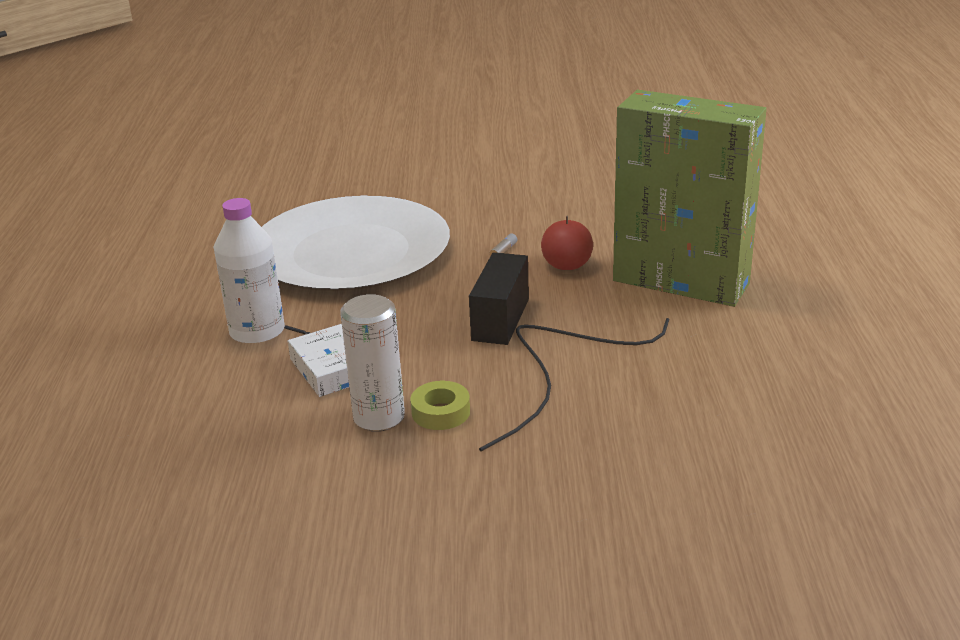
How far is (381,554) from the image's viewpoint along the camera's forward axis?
1.00m

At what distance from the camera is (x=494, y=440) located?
44.46 inches

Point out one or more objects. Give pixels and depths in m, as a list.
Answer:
- battery [505, 244]: 1.465 m
- box [321, 359]: 1.226 m

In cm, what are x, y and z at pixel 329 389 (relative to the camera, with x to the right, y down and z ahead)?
(-15.9, 7.4, 121.3)

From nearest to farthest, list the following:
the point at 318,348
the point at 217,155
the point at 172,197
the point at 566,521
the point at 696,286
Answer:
the point at 566,521 → the point at 318,348 → the point at 696,286 → the point at 172,197 → the point at 217,155

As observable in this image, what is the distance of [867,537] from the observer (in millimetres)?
997

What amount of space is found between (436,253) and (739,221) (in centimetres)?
38.0

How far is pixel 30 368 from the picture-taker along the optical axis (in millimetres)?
1282

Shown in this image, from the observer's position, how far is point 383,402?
113.4 centimetres

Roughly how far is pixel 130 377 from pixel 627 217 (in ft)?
1.95

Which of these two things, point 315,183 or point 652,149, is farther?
point 315,183

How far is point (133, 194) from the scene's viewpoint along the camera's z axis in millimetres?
1673

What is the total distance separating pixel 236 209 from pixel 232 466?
292mm

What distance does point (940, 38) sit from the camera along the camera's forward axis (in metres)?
2.12

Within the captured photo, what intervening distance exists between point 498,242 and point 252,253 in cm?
36.7

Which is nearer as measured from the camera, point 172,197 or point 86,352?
point 86,352

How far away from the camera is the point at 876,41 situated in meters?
2.12

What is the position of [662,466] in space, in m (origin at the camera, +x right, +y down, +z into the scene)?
(0.174, 0.140, 1.091)
